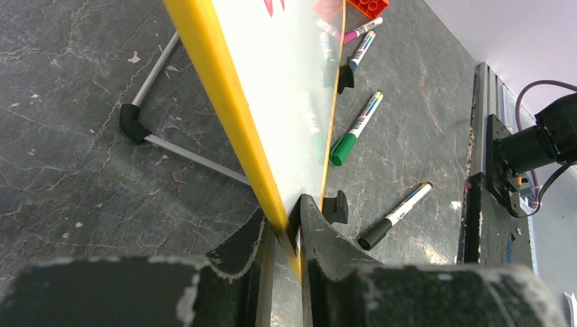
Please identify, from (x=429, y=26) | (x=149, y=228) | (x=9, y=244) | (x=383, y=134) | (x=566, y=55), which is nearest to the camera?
(x=9, y=244)

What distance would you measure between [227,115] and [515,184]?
551 millimetres

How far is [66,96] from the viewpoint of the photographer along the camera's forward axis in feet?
0.589

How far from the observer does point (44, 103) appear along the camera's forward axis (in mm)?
172

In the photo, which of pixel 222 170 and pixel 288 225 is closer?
pixel 288 225

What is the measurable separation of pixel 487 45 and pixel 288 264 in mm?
712

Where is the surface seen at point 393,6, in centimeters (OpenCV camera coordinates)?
(17.9, -26.7, 51.9)

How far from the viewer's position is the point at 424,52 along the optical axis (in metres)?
0.514

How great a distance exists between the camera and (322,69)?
192 millimetres

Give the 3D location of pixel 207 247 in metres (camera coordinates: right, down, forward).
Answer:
(-0.050, 0.052, 0.189)

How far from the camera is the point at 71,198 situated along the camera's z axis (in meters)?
0.161

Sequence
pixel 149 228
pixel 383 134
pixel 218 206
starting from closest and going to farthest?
pixel 149 228 < pixel 218 206 < pixel 383 134

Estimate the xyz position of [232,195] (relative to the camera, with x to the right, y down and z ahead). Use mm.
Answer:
(-39, 22, 213)

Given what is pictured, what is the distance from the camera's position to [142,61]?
216 mm

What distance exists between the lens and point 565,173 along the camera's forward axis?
690 mm

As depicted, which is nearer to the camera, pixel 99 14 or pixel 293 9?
pixel 293 9

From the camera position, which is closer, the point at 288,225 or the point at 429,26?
the point at 288,225

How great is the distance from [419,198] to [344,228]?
111 millimetres

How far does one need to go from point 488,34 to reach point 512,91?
0.160 meters

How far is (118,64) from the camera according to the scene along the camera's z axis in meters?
0.205

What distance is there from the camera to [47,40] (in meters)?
0.186

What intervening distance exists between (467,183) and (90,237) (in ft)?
1.447
